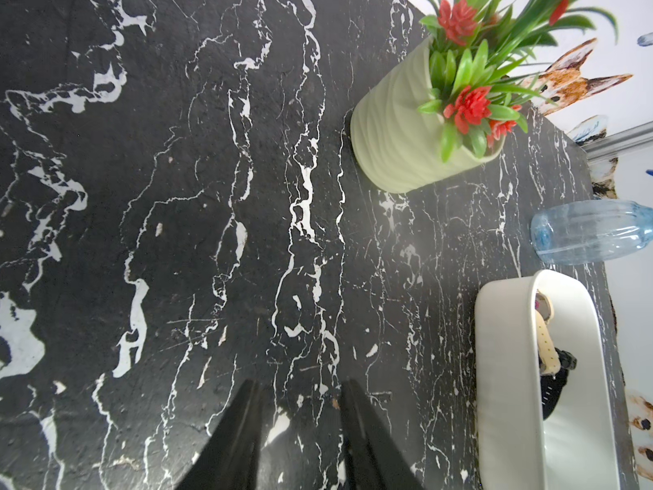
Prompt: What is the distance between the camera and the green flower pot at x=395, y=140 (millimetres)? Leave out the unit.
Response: 221

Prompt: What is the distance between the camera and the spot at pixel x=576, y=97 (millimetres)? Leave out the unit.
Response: 550

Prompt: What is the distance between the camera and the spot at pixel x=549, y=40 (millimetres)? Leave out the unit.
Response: 171

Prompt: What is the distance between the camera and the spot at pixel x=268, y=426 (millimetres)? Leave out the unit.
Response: 189

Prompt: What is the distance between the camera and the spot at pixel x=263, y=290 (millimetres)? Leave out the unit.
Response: 201

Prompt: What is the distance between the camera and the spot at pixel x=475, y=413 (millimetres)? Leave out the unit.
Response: 316

